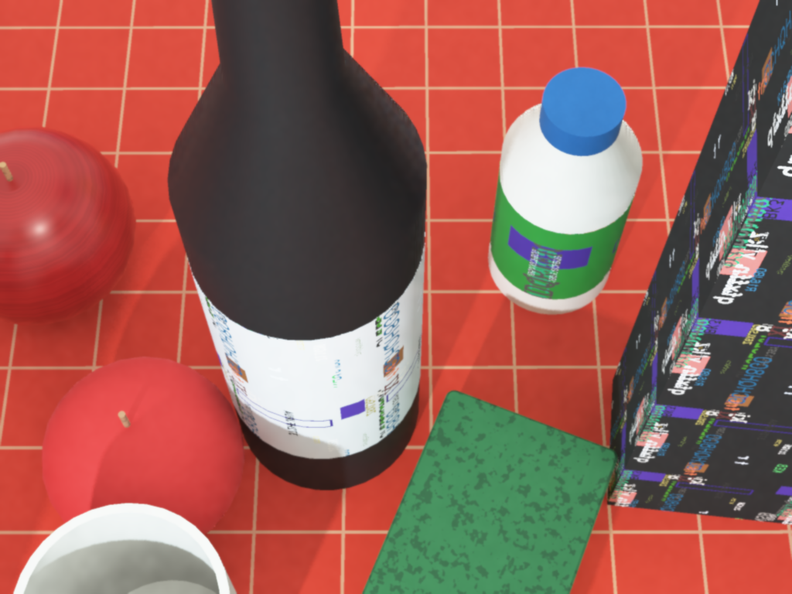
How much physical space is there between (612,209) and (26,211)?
0.738ft

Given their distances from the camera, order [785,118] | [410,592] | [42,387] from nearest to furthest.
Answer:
[785,118], [410,592], [42,387]

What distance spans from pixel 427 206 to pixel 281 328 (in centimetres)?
21.2

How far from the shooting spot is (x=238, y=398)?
47.7 centimetres

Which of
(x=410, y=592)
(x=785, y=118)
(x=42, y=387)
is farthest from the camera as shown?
(x=42, y=387)

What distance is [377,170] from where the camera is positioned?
1.158 ft

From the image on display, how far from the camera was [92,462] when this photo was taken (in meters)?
0.47

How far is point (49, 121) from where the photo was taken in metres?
0.61

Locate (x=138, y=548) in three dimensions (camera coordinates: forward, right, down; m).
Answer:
(0.468, -0.093, 0.090)

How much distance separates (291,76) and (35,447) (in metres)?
0.28

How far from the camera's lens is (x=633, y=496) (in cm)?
51.4

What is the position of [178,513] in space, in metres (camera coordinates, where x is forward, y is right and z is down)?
(0.472, -0.079, 0.079)

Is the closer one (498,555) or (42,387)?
(498,555)

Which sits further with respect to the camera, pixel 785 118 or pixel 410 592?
pixel 410 592

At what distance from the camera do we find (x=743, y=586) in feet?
1.69

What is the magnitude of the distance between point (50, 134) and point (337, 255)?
0.22 metres

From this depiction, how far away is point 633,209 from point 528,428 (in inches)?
5.41

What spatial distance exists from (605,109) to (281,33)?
0.20 metres

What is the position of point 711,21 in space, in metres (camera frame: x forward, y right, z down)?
(0.635, 0.154, -0.134)

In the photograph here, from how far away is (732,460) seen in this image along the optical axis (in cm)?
46.6

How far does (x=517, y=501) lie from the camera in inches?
19.28

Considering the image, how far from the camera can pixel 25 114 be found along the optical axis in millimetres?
612
